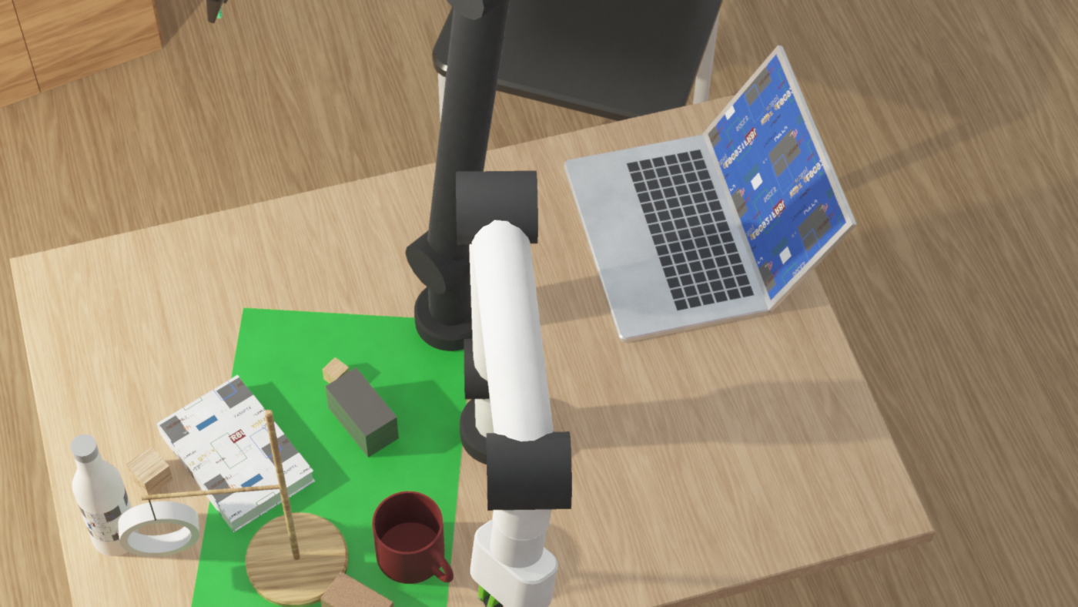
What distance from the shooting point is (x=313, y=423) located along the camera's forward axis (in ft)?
8.567

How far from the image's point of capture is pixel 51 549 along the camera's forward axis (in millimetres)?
3314

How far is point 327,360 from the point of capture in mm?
2667

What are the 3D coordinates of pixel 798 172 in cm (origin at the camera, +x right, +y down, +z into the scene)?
(35.5, -17.8, 268.4)

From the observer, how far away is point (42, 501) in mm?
3365

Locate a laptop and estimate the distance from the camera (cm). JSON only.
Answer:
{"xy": [713, 212], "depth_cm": 279.8}

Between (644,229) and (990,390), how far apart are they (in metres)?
1.020

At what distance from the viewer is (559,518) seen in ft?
8.324

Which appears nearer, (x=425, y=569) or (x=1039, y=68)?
(x=425, y=569)

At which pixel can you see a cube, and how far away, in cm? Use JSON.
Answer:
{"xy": [149, 471], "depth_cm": 252.3}

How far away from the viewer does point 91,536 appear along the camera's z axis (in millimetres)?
2477

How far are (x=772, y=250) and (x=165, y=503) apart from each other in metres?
0.902

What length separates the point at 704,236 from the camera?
2.777m

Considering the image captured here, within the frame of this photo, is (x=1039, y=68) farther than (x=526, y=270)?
Yes

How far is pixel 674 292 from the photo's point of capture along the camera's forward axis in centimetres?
272.1

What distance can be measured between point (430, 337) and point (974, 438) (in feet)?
4.036

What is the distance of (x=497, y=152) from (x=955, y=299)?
114.1 centimetres

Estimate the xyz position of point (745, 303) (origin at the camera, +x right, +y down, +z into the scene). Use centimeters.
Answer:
(28.5, 0.1, 271.3)

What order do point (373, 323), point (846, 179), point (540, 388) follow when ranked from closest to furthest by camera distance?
1. point (540, 388)
2. point (373, 323)
3. point (846, 179)
